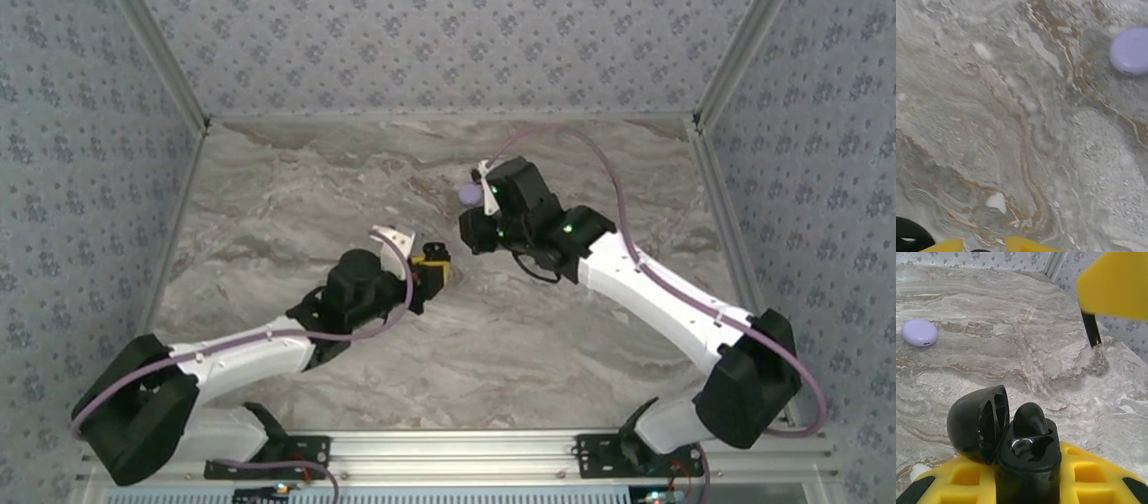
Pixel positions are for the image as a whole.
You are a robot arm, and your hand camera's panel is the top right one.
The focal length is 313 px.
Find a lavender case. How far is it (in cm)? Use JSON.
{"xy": [1137, 50], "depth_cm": 29.7}
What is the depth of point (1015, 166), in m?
0.317
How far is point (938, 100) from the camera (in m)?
0.370
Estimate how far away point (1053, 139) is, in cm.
31.4
